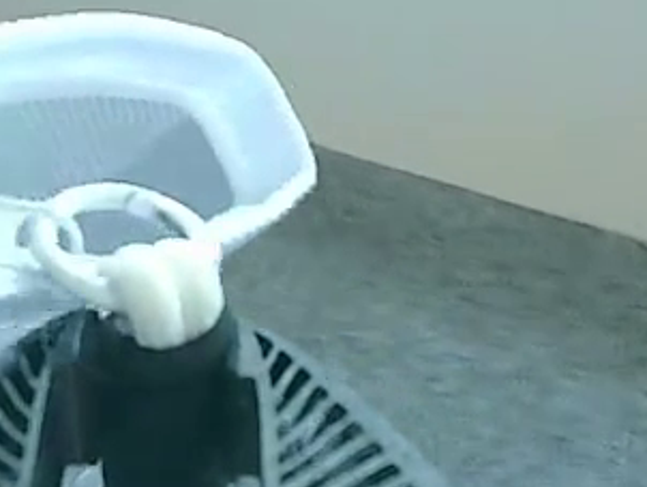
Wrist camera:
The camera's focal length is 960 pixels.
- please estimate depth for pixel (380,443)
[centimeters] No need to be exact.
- 10 centimeters
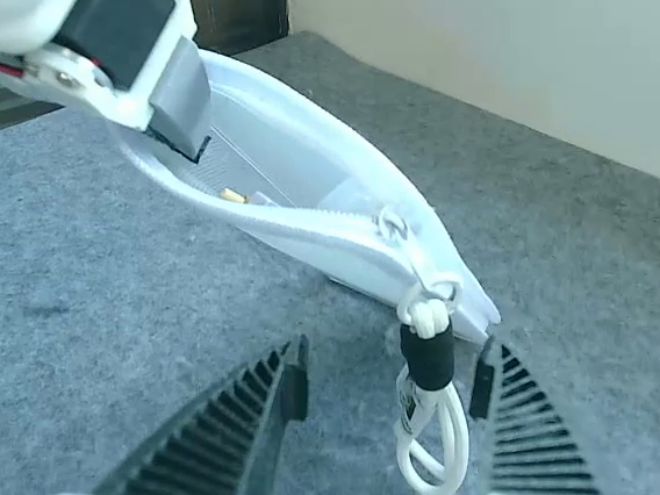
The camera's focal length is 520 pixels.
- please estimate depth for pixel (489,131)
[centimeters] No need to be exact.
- 52 centimeters
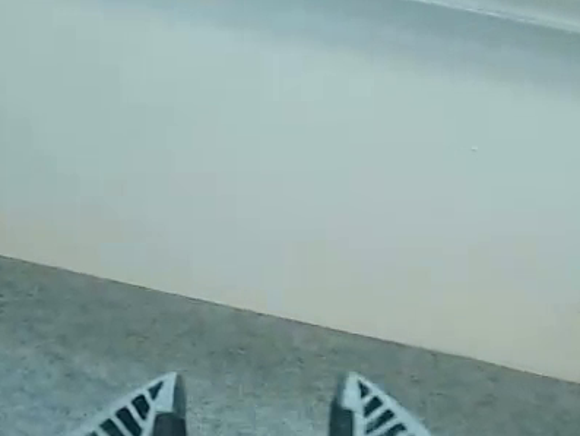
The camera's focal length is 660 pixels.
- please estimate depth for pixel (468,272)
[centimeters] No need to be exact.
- 49 centimeters
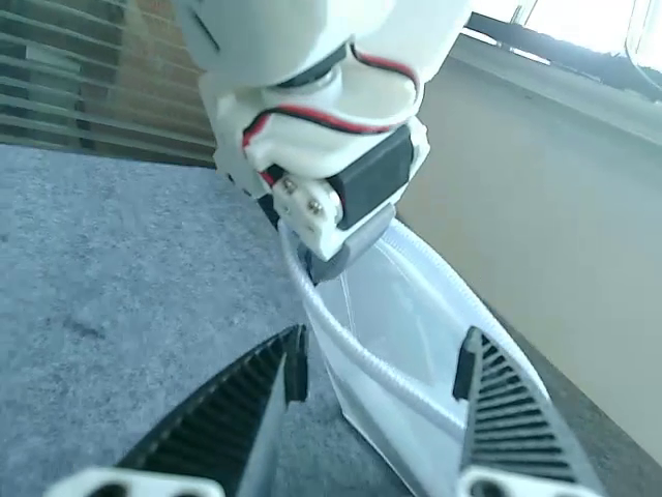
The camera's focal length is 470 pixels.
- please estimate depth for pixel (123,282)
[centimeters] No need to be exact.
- 38 centimeters
